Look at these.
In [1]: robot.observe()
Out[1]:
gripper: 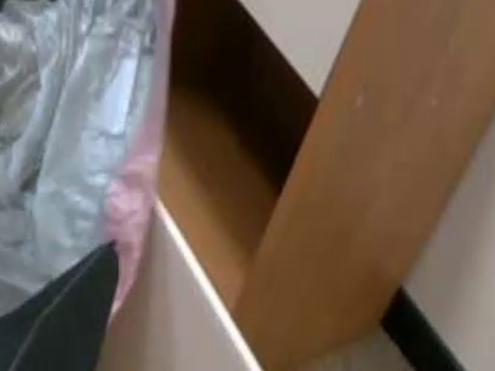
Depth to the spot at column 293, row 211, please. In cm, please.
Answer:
50.6 cm
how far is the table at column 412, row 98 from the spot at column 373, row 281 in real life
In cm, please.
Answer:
22.8 cm
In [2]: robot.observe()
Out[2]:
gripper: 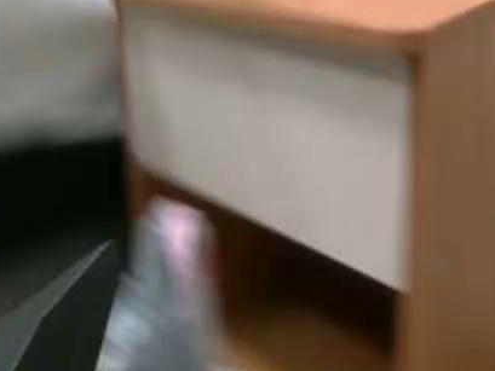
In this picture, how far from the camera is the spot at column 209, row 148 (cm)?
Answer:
59.2 cm
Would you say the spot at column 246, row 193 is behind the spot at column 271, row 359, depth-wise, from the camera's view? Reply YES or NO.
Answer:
NO
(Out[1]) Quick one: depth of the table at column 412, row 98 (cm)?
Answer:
52.9 cm
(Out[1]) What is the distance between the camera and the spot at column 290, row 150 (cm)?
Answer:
83.3 cm
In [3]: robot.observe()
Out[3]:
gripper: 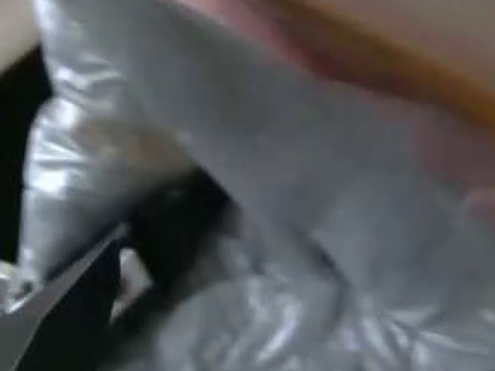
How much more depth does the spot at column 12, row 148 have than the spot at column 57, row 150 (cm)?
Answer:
40.9 cm
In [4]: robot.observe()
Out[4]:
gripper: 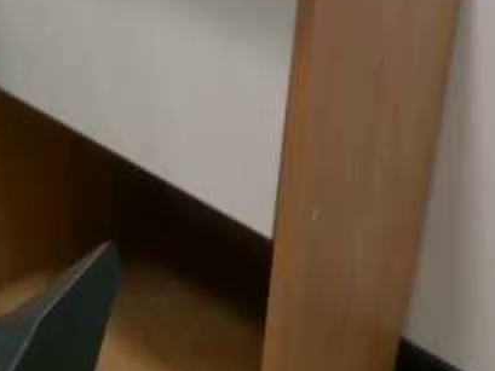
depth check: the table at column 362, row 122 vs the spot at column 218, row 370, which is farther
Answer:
The spot at column 218, row 370
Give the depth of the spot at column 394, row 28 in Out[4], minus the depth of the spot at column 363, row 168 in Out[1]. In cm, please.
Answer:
-8.1 cm
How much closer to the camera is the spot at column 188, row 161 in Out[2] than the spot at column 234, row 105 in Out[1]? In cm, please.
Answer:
22.4 cm
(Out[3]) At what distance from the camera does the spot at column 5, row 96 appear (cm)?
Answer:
55.7 cm
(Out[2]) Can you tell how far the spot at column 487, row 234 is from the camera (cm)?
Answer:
55.2 cm
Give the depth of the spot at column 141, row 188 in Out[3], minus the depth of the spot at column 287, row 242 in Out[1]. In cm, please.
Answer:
-35.6 cm
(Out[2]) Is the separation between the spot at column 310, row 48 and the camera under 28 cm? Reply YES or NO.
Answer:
NO
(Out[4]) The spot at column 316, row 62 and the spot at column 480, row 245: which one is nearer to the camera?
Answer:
The spot at column 316, row 62
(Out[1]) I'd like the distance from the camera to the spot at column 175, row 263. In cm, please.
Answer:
29.1 cm
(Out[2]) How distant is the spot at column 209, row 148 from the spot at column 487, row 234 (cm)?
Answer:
27.9 cm
